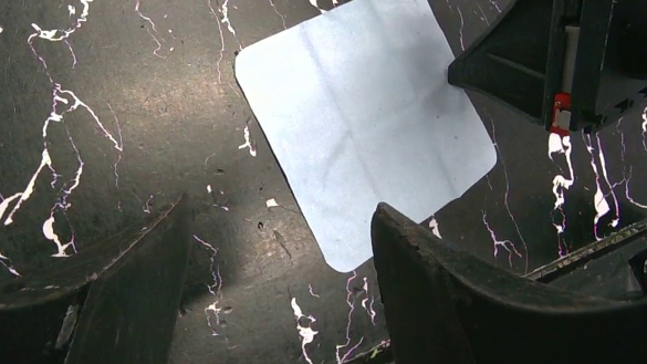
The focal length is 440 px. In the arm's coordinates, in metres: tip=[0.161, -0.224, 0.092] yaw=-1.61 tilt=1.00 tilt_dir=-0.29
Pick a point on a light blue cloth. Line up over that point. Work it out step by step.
Light blue cloth: at (365, 123)
Spot straight below the gripper: (228, 205)
Offset right in the image ≈ 0.079 m
Offset up in the image ≈ 0.046 m
Image right, in the arm's axes = (cos(yaw), sin(yaw)) = (cos(-1.61), sin(-1.61)) = (-0.039, -0.999)
Image up, in the arm's axes = (-sin(yaw), cos(yaw)) = (0.999, -0.039)
Move = offset right × image right + offset up × image up = 0.079 × (-0.039, -0.999) + 0.046 × (0.999, -0.039) = (0.043, -0.081) m
Goal = tip + move = (0.161, -0.224) + (0.043, -0.081) = (0.204, -0.305) m
Length of the move = √(0.043² + (-0.081)²) = 0.092 m
Lined up already (within 0.02 m)? 0.092 ≥ 0.02, so no
